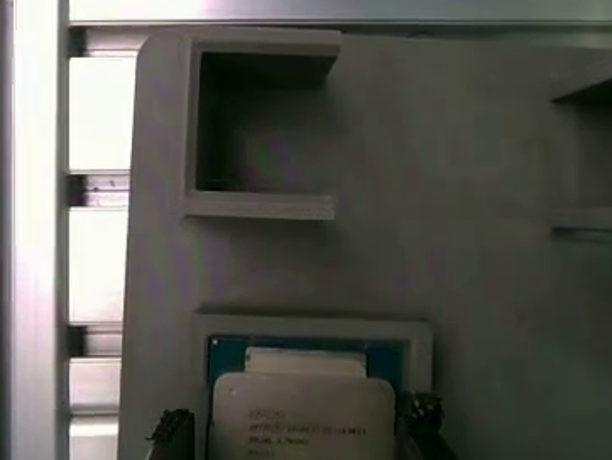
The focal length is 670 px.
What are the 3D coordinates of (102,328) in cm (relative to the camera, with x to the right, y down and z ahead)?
(-5.4, 2.6, 17.7)

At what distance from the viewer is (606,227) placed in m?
0.15

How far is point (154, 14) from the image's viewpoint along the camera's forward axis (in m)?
0.17

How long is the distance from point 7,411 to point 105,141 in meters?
0.08

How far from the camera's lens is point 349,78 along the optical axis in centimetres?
17.4

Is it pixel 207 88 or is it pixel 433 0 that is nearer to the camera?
pixel 207 88

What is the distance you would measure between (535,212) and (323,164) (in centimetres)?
5.6

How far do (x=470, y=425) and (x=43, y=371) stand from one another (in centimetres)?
11.2

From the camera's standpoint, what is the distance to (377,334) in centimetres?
16.4

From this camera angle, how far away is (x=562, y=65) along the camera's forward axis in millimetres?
178

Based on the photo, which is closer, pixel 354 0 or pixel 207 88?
pixel 207 88

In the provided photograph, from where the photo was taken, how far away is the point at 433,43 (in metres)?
0.18

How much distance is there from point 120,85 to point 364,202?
0.234 ft

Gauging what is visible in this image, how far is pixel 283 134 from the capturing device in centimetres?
17.3

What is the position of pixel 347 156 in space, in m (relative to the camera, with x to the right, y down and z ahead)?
(0.011, -0.019, 0.174)

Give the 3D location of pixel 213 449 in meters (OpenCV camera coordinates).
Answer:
(-0.021, 0.050, 0.157)

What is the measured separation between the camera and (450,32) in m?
0.18

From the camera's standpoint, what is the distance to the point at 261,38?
133mm

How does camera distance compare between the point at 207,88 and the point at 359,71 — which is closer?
the point at 207,88

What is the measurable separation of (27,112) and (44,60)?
15 millimetres

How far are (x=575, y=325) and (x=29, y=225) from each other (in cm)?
14.5
